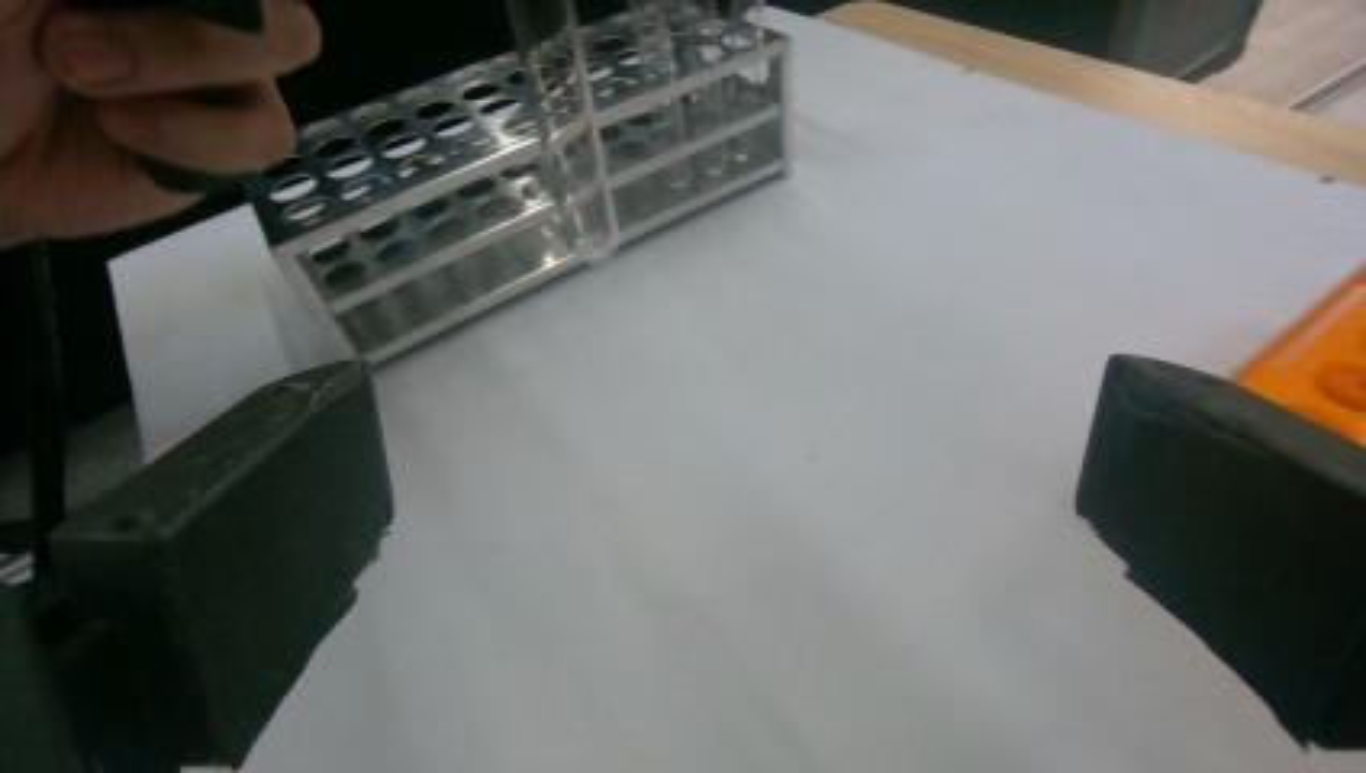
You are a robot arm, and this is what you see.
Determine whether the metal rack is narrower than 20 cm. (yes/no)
yes
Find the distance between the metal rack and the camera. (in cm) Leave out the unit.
30.4
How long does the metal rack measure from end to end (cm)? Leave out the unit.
23.9
